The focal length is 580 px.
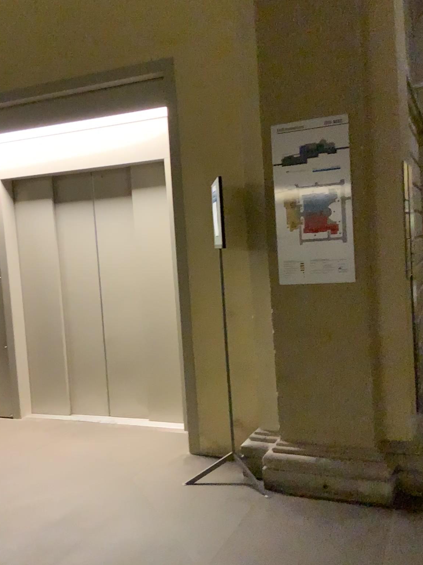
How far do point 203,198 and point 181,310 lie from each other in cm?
77

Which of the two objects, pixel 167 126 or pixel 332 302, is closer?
pixel 332 302

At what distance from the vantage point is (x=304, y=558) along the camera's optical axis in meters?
2.65

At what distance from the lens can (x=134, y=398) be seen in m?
4.88

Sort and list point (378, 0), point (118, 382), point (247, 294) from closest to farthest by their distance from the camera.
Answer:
point (378, 0), point (247, 294), point (118, 382)

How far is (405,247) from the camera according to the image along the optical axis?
3475 mm

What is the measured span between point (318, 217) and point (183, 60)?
1475mm

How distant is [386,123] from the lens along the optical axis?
3.27 m

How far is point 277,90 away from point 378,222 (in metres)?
0.93

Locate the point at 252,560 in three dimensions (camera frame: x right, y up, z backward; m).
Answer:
(0.18, -1.25, -2.65)

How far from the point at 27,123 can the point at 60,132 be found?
25 cm

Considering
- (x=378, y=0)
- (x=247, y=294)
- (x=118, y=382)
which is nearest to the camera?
(x=378, y=0)

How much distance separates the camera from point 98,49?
4.09m

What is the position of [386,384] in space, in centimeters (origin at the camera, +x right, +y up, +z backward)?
(100, -58, -335)

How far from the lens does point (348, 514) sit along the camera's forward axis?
9.95 feet

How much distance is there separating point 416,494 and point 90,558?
1.70 m

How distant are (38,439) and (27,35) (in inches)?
120

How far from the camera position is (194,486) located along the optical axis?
11.3 feet

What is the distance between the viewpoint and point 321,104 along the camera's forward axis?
3.18m

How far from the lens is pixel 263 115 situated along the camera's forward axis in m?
3.32

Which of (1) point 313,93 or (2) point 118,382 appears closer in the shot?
(1) point 313,93

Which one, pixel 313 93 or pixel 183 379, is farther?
pixel 183 379

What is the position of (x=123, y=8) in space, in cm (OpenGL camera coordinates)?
(-61, 189, -398)
